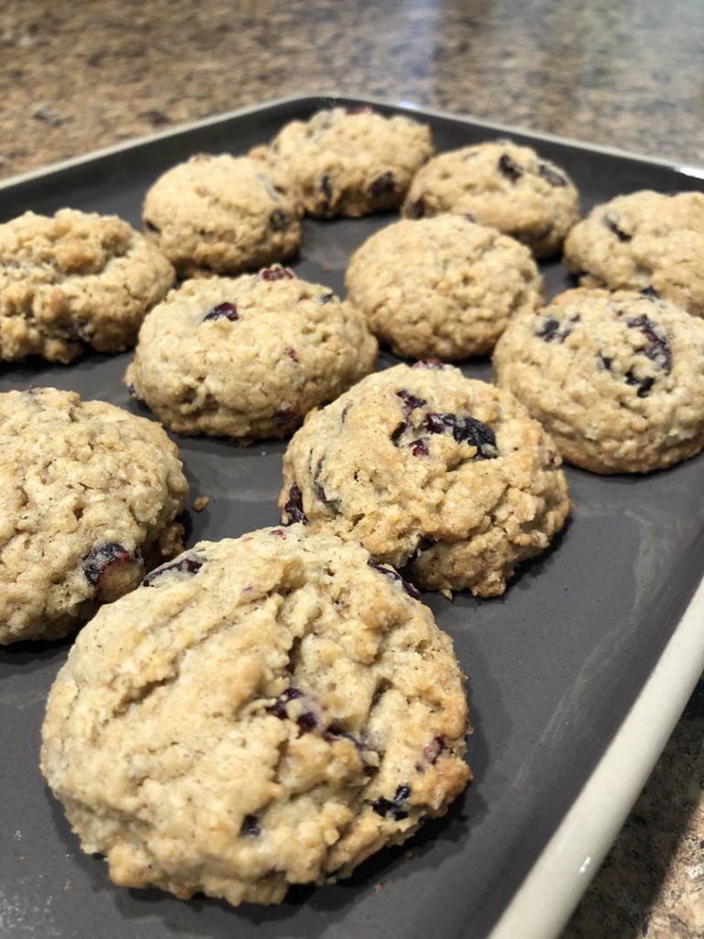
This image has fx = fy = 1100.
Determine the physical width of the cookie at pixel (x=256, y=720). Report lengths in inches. The width of the cookie at pixel (x=256, y=720) is 2.9 in.
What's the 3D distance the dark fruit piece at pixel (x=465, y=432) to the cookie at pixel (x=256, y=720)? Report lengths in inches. Between the dark fruit piece at pixel (x=465, y=432) and the cookie at pixel (x=256, y=720), the distance is 3.3 in.
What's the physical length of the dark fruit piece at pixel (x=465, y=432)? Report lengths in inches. The span of the dark fruit piece at pixel (x=465, y=432) along its longest direction is 0.7 in.
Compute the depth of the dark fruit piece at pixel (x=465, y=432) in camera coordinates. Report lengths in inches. The camera is separated from the dark fruit piece at pixel (x=465, y=432) by 9.5 in.
